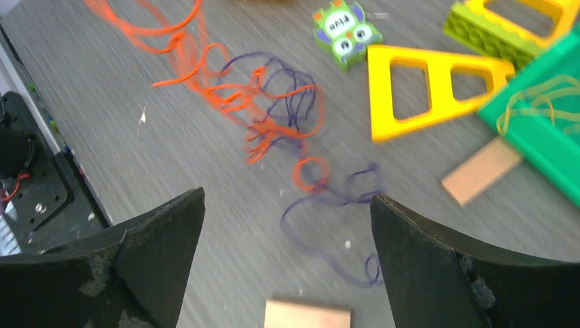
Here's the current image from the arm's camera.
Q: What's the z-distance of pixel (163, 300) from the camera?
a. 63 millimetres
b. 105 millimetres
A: b.
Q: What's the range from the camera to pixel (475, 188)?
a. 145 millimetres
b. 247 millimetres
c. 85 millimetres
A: b.
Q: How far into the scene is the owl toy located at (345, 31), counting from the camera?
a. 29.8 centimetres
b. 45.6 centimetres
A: a.
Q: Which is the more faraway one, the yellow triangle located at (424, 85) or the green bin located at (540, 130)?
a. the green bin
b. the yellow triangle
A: b.
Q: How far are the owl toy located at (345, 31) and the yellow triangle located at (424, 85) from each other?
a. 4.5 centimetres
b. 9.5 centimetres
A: b.
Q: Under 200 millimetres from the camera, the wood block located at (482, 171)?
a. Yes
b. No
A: b.
